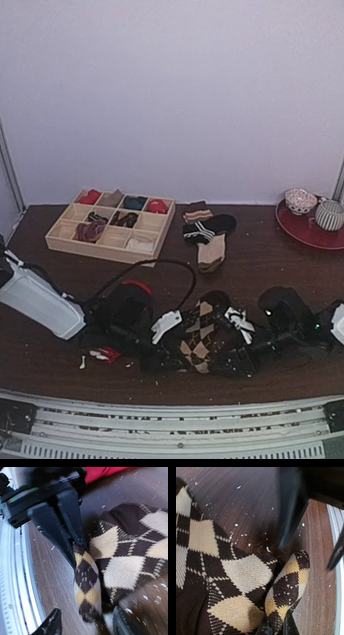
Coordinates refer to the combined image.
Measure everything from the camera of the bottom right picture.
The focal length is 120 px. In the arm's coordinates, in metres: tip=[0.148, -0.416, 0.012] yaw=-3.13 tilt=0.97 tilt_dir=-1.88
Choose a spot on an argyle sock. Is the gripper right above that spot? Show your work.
Argyle sock: pixel (288, 583)
Going straight down, the gripper lands at: (277, 614)
Error right in the image ≈ 0.001 m
Error up in the image ≈ 0.025 m
Image right, in the arm's axes = (cos(yaw), sin(yaw)) = (cos(-3.13), sin(-3.13)) = (-1.000, -0.012)
Image up, in the arm's axes = (-sin(yaw), cos(yaw)) = (0.012, -1.000)
Move = error right × image right + error up × image up = 0.001 × (-1.000, -0.012) + 0.025 × (0.012, -1.000) = (-0.001, -0.025) m
Target = tip + move = (0.148, -0.416) + (-0.001, -0.025) = (0.147, -0.441) m
Length of the move = √((-0.001)² + (-0.025)²) = 0.025 m
Lined up (within 0.02 m)? 0.025 ≥ 0.02, so no
